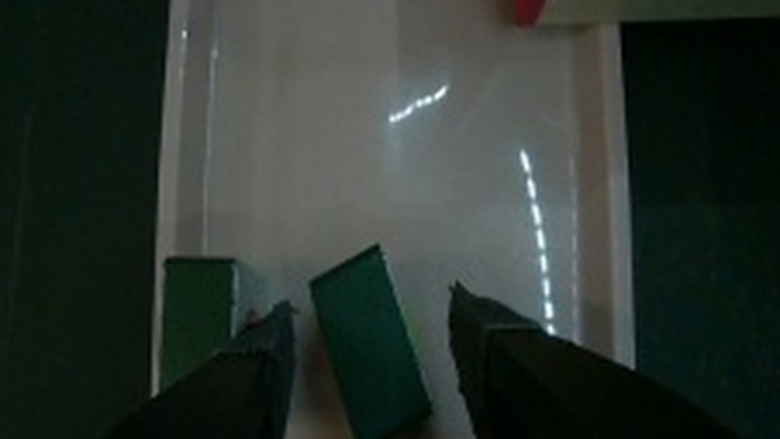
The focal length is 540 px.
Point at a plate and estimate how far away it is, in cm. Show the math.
Position in the image: (353, 129)
Opposite edges: (157, 248), (626, 248)
Size in pixels = 626 - 157 = 469 px
Actual size ≈ 14.8 cm
Distance = focal length · actual size / size in pixels = 540 · 14.8 / 469 = 17.0 cm
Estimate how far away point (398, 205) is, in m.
0.181
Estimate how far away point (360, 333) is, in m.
0.153
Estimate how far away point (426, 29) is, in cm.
18.8
